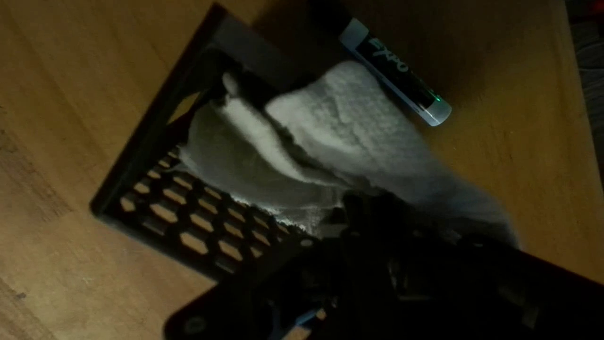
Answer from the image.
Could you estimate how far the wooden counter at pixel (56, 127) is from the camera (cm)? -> 23.0 cm
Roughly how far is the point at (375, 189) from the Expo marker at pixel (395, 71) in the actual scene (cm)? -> 10.6 cm
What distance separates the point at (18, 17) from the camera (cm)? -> 21.0 cm
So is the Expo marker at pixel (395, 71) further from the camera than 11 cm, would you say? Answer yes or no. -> Yes
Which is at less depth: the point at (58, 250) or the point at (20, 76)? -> The point at (20, 76)
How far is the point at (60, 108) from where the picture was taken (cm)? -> 22.7 cm
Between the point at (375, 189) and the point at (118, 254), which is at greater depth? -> The point at (118, 254)
